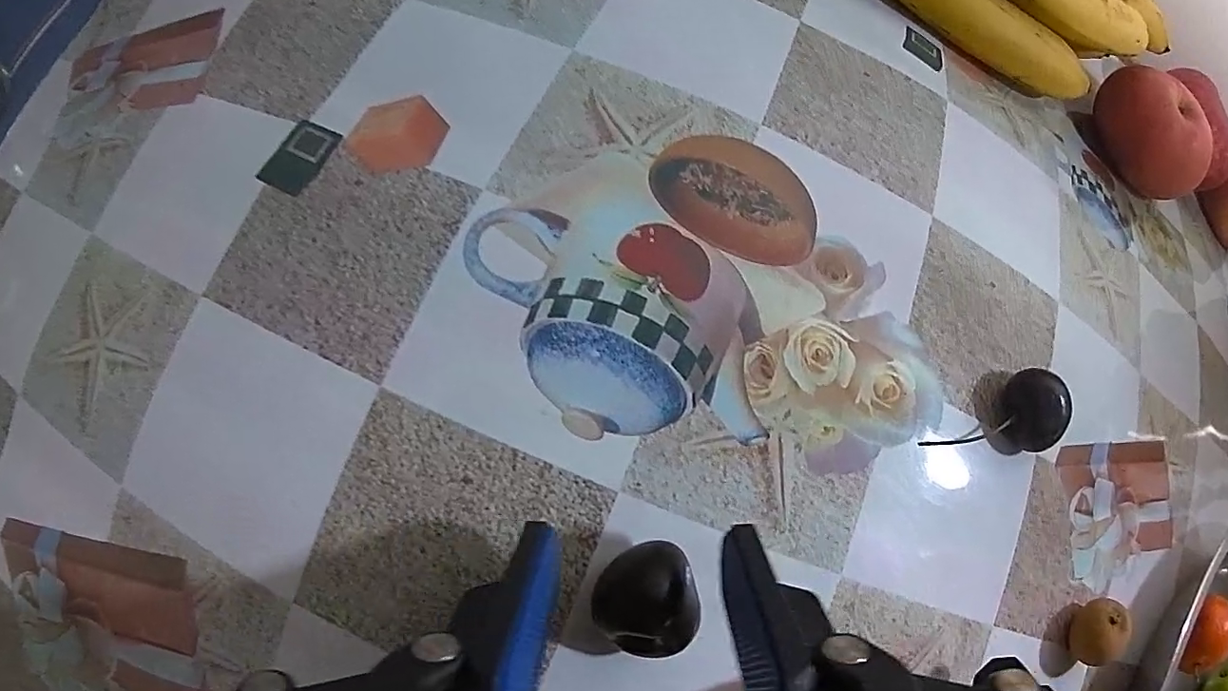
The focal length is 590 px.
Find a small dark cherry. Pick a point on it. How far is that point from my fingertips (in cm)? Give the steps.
Where the fingertips would meet: at (632, 536), depth ≈ 13.1 cm
Small dark cherry: at (646, 599), depth ≈ 11.9 cm
Ahead = object depth - fingertip depth = 11.9 - 13.1 = -1.2 cm
Right of the fingertips ≈ 0.3 cm
Down from the fingertips ≈ 1.1 cm
Total distance = sqrt(ahead^2 + right^2 + down^2) = sqrt((-1.2)^2 + 0.3^2 + 1.1^2) = 1.7 cm
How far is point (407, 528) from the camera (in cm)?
13.4
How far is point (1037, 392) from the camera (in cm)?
15.5
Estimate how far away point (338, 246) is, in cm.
14.5
